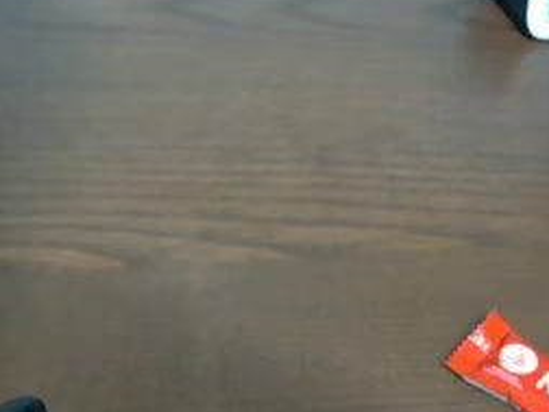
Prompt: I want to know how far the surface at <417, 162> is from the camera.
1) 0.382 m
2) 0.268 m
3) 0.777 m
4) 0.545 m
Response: 1

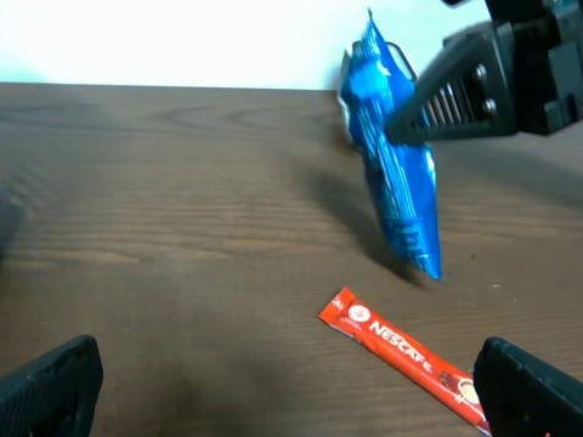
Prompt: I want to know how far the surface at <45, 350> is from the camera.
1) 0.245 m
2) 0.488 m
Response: 1

